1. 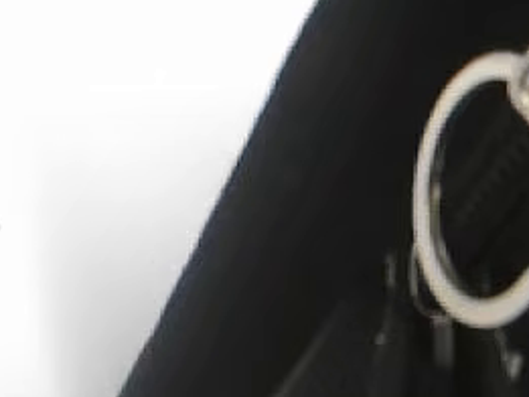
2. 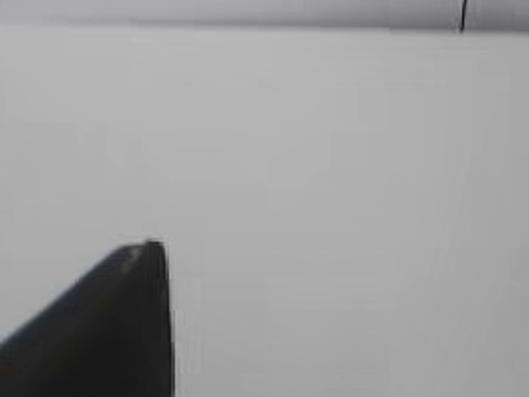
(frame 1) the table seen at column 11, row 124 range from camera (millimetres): 246
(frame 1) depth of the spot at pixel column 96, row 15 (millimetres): 283
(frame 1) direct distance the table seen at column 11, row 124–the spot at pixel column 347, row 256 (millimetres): 149
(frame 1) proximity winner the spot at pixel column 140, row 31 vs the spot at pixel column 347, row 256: spot at pixel column 347, row 256
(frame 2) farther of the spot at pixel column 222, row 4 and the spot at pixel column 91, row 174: spot at pixel column 222, row 4
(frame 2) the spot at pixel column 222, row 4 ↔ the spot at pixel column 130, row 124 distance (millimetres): 133
